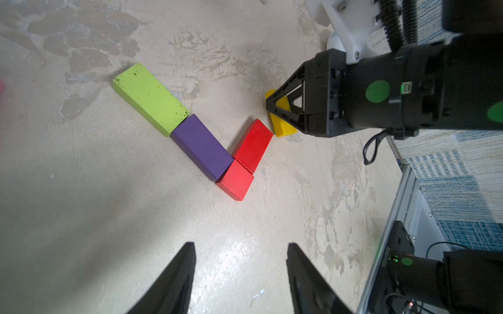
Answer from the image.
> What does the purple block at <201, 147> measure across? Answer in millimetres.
Something like 31mm.
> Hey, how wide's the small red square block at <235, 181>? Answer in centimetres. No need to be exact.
Around 3cm, I'd say.
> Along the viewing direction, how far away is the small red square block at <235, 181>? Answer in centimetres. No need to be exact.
18cm.
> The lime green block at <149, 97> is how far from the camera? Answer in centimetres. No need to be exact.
16cm.
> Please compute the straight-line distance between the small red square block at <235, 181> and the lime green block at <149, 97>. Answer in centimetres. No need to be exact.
It's about 11cm.
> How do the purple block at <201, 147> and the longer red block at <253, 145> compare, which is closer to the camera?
It's the purple block.
